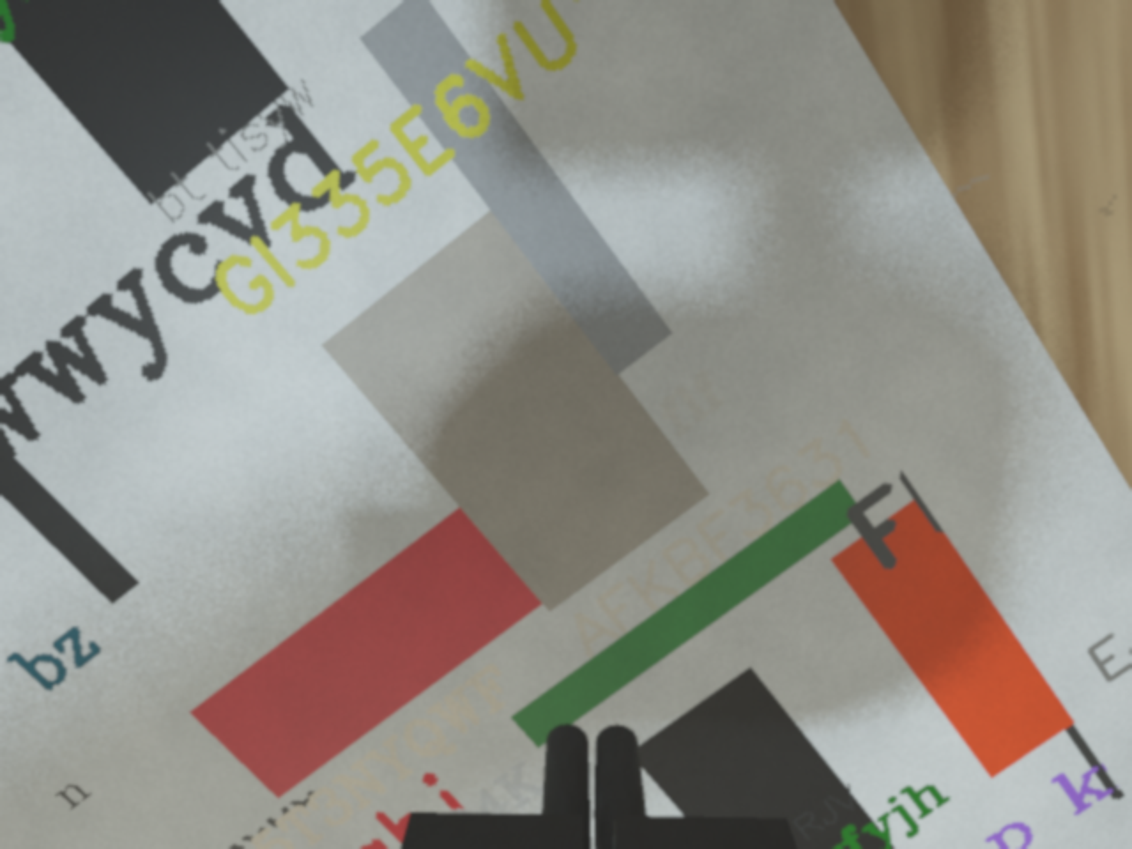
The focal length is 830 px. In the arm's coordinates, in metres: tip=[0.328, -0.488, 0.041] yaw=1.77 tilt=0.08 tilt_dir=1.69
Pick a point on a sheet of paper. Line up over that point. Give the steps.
Sheet of paper: at (526, 437)
Where the gripper would land: (567, 610)
Error right in the picture ≈ -0.007 m
Error up in the picture ≈ 0.030 m
Picture right, in the arm's axes = (cos(yaw), sin(yaw)) = (cos(1.77), sin(1.77)) = (-0.198, 0.980)
Picture up, in the arm's axes = (-sin(yaw), cos(yaw)) = (-0.980, -0.198)
Move = error right × picture right + error up × picture up = -0.007 × (-0.198, 0.980) + 0.030 × (-0.980, -0.198) = (-0.028, -0.013) m
Target = tip + move = (0.328, -0.488) + (-0.028, -0.013) = (0.300, -0.501) m
Length of the move = √((-0.028)² + (-0.013)²) = 0.031 m
Lined up before the move (within 0.02 m)? 0.031 ≥ 0.02, so no
